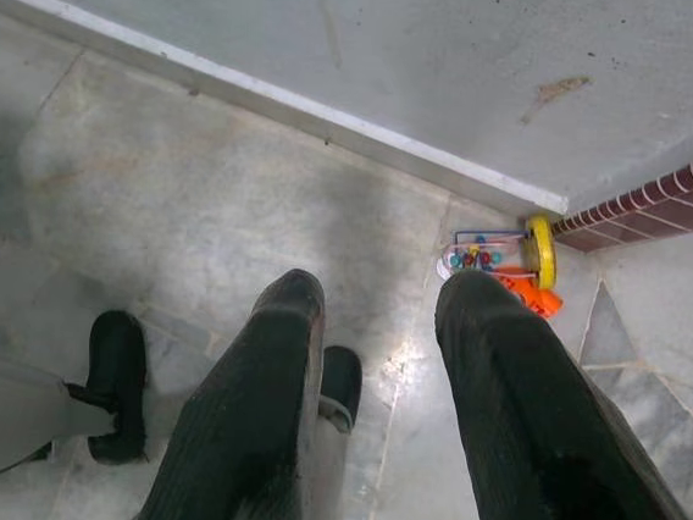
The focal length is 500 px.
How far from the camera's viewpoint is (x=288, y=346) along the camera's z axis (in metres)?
0.069

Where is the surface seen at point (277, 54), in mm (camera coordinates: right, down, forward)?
(-71, -211, 507)

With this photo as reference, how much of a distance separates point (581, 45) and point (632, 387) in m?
0.468

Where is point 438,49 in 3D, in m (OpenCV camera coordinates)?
(0.072, -0.166, 0.390)

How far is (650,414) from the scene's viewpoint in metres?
0.617

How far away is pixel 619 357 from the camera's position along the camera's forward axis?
625 mm

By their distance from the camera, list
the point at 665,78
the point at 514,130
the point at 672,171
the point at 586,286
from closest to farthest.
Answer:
1. the point at 665,78
2. the point at 672,171
3. the point at 514,130
4. the point at 586,286

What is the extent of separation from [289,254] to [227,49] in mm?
259

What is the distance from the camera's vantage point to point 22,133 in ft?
2.298

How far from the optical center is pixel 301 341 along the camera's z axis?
7.0 cm

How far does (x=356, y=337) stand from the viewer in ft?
2.124

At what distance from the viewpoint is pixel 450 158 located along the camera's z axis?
58.0 centimetres

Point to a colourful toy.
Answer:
[503,259]

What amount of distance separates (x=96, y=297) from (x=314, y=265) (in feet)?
0.987

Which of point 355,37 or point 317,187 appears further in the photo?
point 317,187

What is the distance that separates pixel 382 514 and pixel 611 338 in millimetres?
365

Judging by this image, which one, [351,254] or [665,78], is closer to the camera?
[665,78]

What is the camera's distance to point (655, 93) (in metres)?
0.339
